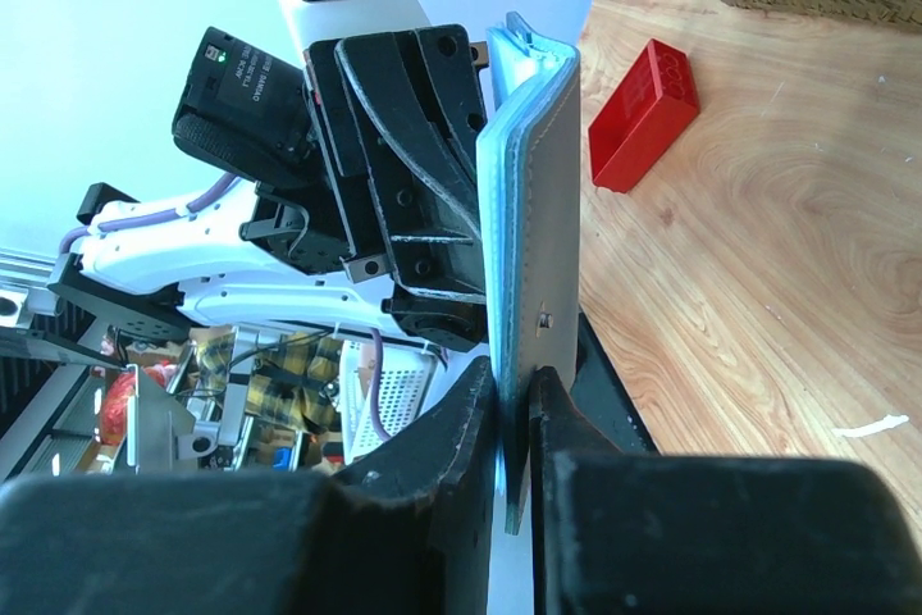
How long is the red block seen at <649, 109> please? A rough figure will do. Tell me briefly. 11 centimeters or so.
What depth would a depth sensor at the camera report for the red block seen at <649, 109>? A rough figure will do. Tell me briefly. Approximately 38 centimeters.
